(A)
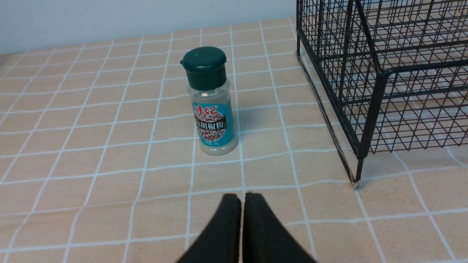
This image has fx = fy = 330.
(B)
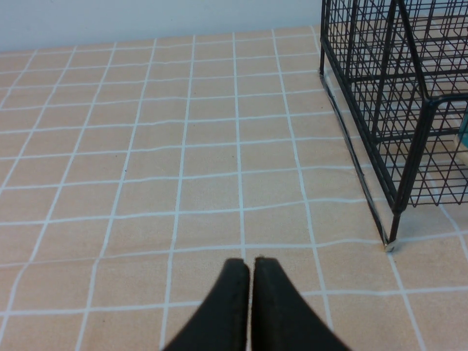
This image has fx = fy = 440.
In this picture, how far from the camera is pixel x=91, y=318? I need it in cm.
roughly 26.6 cm
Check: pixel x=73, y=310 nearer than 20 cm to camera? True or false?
false
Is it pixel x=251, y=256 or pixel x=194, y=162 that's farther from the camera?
pixel x=194, y=162
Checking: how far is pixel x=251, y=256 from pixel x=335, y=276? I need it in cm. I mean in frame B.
roughly 5.6 cm
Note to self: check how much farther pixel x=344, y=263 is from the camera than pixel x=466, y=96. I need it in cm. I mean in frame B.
roughly 8.0 cm
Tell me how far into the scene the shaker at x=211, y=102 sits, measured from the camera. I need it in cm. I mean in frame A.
roughly 28.4 cm
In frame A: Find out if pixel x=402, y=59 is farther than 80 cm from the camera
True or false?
false
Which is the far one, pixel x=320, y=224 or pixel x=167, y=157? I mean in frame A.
pixel x=167, y=157
